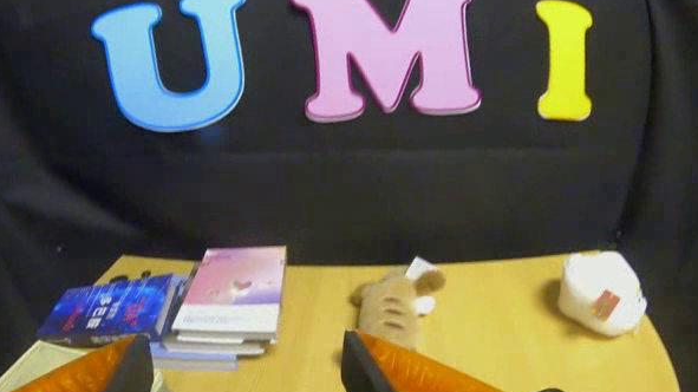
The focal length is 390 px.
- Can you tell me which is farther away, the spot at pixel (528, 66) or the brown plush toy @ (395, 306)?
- the spot at pixel (528, 66)
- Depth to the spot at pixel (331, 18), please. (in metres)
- ~0.666 metres
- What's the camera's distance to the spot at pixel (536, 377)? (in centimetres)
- ~48.2 centimetres
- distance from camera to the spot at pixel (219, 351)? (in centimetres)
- ~51.2 centimetres
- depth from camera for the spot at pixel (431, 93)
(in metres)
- ~0.739 metres
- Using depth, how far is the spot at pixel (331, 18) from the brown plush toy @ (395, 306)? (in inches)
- ~23.3 inches
